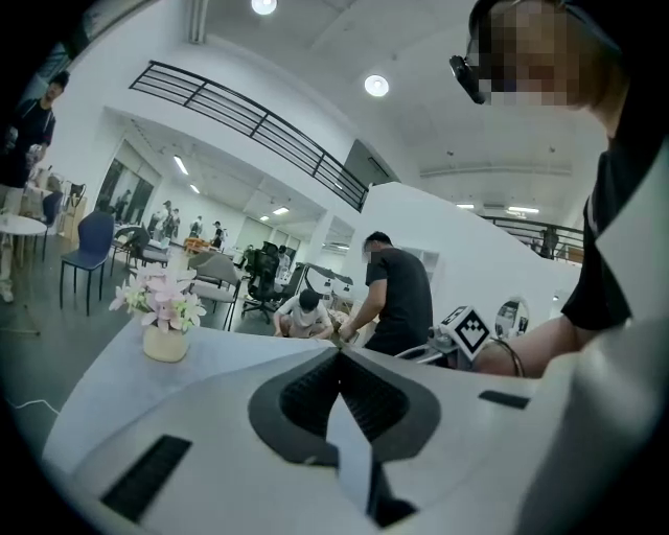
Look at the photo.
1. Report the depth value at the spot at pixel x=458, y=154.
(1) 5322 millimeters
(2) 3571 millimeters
(2) 3571 millimeters
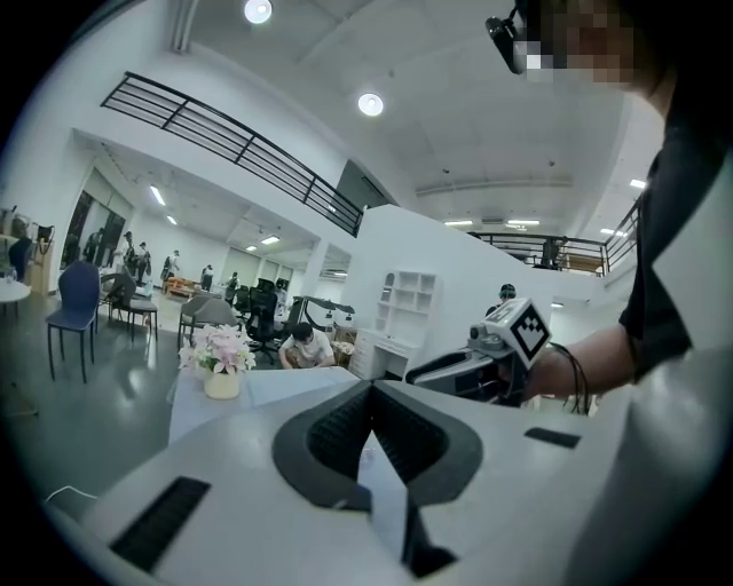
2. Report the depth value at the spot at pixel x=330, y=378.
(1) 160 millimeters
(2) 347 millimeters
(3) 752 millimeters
(3) 752 millimeters
